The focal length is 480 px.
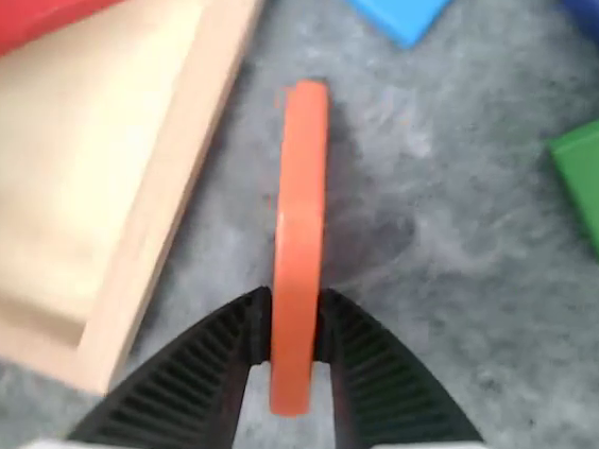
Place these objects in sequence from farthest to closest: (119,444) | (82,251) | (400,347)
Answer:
(82,251), (400,347), (119,444)

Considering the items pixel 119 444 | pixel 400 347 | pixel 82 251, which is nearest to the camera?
pixel 119 444

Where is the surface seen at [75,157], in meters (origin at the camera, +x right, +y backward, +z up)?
(-0.054, -0.118, 0.016)

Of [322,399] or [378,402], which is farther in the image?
[322,399]

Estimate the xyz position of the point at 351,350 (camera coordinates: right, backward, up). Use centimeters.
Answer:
(1.1, -10.0, -2.6)

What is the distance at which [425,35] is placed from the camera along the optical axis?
11.2 centimetres

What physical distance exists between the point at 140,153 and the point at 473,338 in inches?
3.80

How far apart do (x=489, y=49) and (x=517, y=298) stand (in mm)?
62

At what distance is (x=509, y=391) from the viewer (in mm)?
127

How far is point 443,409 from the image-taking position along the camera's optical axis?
8.5 centimetres

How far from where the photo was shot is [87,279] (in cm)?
12.3

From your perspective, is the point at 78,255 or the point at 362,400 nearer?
the point at 362,400

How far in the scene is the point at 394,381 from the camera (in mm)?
92

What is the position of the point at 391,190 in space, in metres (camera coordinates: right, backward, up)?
(0.023, -0.119, 0.008)

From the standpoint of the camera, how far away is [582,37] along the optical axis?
11.1 centimetres

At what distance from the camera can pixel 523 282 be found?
0.401 ft

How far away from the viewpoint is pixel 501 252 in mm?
121

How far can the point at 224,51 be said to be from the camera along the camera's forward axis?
0.105 meters

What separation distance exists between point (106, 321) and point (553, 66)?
4.84 inches

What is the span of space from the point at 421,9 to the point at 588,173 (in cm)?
5.2

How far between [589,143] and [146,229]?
4.01 inches

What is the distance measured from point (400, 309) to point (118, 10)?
0.099 meters

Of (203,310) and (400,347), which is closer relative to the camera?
(400,347)
